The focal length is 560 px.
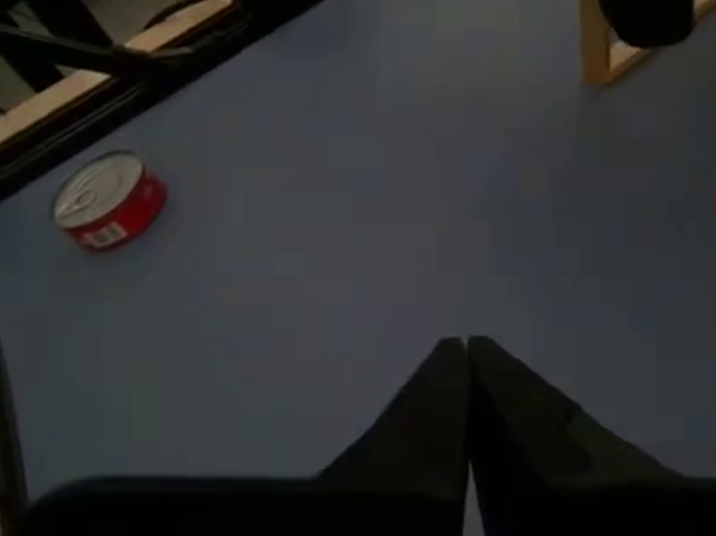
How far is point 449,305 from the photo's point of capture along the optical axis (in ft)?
1.09

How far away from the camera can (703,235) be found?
0.987 ft

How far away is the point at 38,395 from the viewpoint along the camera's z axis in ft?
1.33

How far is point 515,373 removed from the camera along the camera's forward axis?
0.273 ft

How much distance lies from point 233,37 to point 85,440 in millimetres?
433

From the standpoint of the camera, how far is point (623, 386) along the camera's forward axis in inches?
10.62

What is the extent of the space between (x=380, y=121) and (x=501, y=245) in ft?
0.56

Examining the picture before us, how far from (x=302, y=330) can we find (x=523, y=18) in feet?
1.10

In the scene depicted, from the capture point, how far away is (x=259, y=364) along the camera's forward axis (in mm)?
357

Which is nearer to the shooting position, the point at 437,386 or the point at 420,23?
the point at 437,386

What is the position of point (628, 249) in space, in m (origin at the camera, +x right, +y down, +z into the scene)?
(0.157, -0.011, 0.312)

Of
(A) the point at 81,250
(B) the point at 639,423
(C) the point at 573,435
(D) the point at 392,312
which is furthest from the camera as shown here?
(A) the point at 81,250

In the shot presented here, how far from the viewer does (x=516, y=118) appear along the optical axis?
408mm

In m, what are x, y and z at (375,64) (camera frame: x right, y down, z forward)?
(0.017, -0.185, 0.509)

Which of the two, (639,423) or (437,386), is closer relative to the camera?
(437,386)

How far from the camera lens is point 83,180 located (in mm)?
496

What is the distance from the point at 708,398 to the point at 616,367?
4.3 centimetres

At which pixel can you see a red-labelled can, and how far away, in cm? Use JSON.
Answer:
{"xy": [109, 204], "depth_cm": 46.1}
